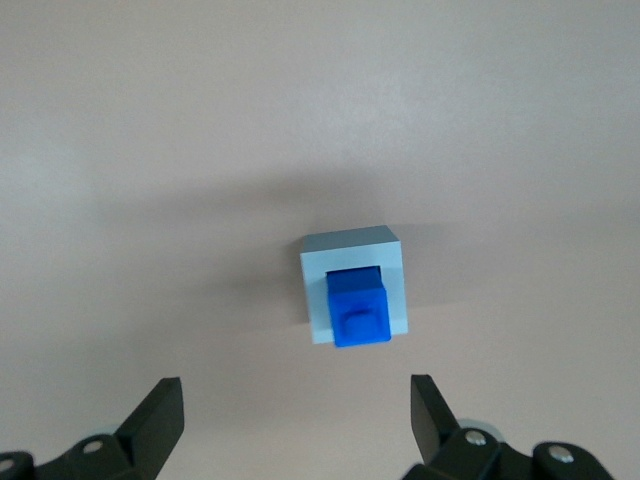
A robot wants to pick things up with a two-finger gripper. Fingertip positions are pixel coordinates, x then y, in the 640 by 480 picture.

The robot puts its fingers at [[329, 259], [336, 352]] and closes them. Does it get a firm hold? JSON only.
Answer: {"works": true}

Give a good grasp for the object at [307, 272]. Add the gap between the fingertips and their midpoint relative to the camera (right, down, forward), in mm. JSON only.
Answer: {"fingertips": [[308, 329], [409, 307]], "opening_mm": 90, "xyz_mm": [30, 68, 334]}

